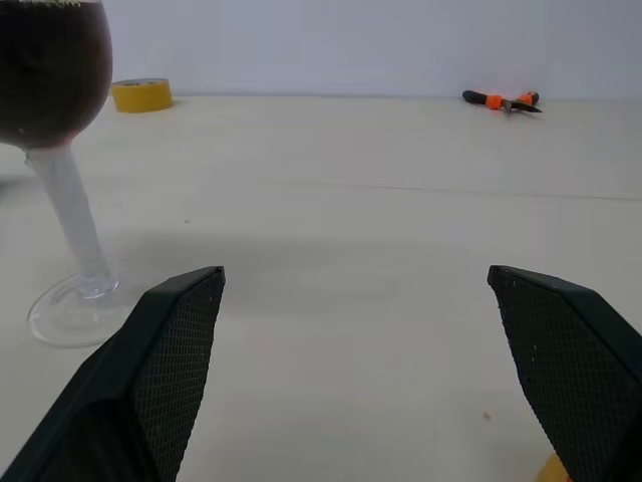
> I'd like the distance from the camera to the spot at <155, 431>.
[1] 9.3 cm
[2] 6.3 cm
[2] 6.3 cm
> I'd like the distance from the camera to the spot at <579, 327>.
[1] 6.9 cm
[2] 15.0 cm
[1] 6.9 cm
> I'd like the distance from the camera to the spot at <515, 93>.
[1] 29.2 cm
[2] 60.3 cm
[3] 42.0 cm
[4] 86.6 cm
[2] 60.3 cm
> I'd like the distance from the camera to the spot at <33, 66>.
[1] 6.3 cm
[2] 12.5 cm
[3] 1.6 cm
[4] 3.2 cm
[2] 12.5 cm
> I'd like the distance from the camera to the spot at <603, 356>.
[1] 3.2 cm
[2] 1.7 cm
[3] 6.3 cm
[3] 6.3 cm
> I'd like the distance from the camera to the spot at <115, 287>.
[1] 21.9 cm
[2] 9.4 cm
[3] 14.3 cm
[1] 21.9 cm
